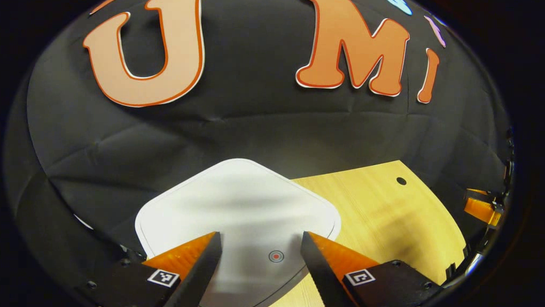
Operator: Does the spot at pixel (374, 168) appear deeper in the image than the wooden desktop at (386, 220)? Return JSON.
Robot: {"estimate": true}
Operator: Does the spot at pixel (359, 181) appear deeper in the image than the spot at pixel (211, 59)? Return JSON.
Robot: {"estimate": true}
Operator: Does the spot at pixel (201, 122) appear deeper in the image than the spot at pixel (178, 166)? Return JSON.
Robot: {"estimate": false}
